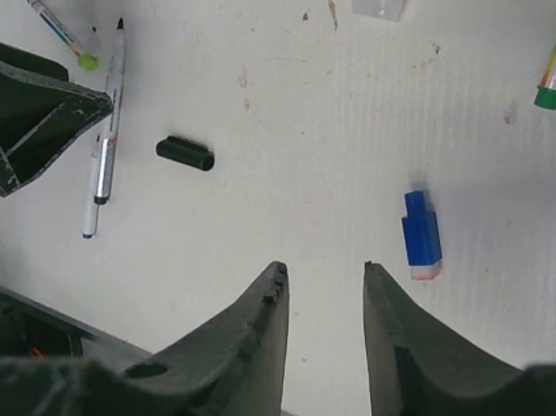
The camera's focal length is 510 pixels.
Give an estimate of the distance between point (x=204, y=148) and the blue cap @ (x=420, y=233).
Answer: That's roughly 15.2 cm.
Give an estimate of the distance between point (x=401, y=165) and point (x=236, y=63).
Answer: That's roughly 11.4 cm.
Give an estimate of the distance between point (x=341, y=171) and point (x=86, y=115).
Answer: That's roughly 16.0 cm.
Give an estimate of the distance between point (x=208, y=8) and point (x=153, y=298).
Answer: That's roughly 21.0 cm.
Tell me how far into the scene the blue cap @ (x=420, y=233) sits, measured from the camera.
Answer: Somewhere near 22.4 cm.
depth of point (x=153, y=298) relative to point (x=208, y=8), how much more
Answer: Something like 9.5 cm.
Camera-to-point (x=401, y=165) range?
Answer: 23.6 cm.
